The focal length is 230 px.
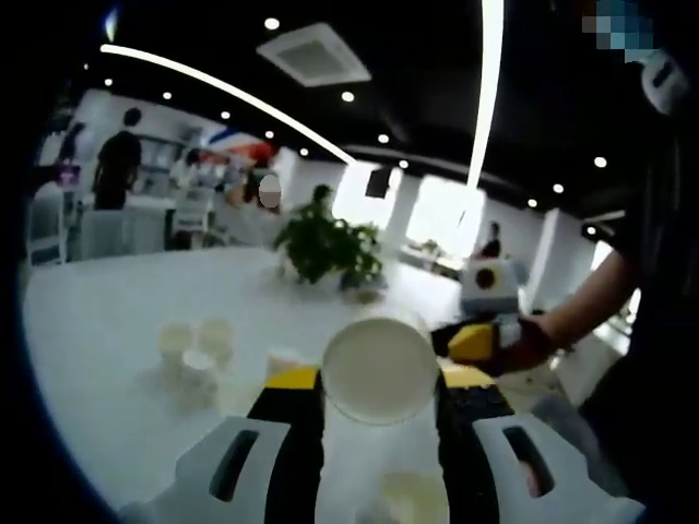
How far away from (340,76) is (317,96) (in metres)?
1.662

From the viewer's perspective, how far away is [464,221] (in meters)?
5.250

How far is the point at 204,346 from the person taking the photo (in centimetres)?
27.5

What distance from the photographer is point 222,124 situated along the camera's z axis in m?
3.618

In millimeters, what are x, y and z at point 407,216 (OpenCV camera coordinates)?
(886, -1293, 5726)

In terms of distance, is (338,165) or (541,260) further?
(338,165)

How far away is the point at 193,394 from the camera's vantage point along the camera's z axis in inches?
9.59

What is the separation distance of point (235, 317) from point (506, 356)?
583mm

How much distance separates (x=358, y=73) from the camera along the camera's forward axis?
1724mm

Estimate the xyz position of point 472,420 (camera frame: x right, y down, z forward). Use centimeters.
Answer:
(3.4, 5.3, 6.2)

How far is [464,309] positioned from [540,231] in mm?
5974

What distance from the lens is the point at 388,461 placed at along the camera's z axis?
0.836 feet

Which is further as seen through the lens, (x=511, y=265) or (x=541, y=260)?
(x=541, y=260)

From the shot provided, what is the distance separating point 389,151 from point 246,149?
3462 mm

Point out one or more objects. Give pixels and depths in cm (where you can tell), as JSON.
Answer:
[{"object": "plant", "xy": [322, 246], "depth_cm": 70.9}, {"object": "cup", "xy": [380, 370], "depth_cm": 9.7}, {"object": "white table", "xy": [98, 328]}]

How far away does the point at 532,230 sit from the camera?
4675mm

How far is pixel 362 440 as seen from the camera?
288mm

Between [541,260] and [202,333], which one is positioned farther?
[541,260]
